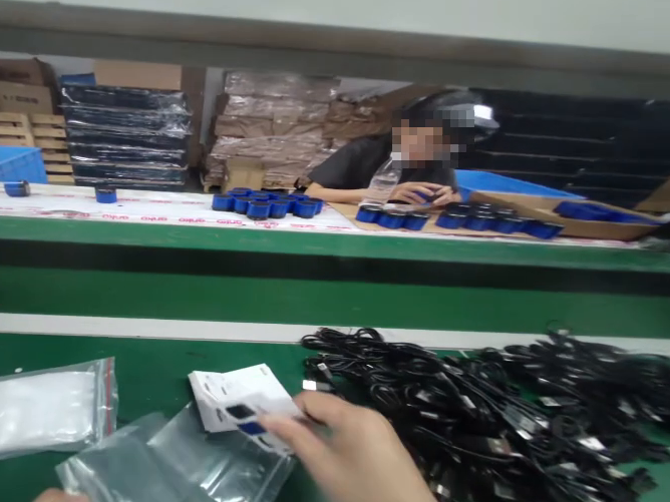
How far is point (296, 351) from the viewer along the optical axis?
411 mm

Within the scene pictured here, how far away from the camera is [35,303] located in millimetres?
444

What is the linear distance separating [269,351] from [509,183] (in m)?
1.755

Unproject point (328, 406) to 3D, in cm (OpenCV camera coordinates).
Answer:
(-0.3, 13.7, 21.8)

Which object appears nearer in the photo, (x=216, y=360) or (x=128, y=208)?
(x=216, y=360)

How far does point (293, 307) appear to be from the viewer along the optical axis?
695 mm

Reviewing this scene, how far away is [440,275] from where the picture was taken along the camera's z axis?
0.874 meters

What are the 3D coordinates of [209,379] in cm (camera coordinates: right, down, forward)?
(-12.3, 18.1, 30.5)

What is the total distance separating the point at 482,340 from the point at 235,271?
0.411 m

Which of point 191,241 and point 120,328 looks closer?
point 120,328

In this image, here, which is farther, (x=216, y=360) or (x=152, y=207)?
(x=152, y=207)

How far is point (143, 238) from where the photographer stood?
586mm

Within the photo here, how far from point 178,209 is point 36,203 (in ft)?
1.268

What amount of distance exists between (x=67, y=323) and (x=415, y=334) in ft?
1.581

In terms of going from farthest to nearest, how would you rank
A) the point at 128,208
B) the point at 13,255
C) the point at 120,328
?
the point at 128,208 → the point at 13,255 → the point at 120,328

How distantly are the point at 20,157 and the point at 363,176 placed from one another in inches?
55.14

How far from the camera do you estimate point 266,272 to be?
663 mm

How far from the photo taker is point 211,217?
791 mm

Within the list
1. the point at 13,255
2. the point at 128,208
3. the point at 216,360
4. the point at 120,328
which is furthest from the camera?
the point at 128,208

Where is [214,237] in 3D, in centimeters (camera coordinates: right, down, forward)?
(-26.1, -4.4, 68.8)

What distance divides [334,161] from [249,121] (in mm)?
2437

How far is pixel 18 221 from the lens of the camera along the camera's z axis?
504mm

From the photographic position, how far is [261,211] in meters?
0.839
